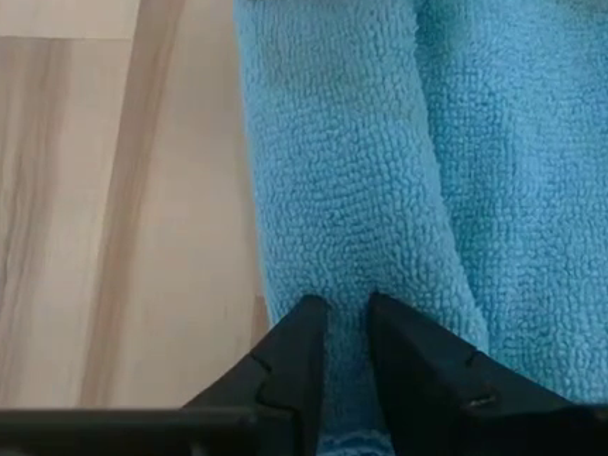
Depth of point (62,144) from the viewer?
12.2 cm
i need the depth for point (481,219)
11.0 cm
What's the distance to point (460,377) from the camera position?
6.5 cm
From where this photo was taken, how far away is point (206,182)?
12.0 cm
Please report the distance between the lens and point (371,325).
9.8 cm
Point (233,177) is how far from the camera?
12.0 cm
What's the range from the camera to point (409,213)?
10.1 cm
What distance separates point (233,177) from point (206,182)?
0.7 cm
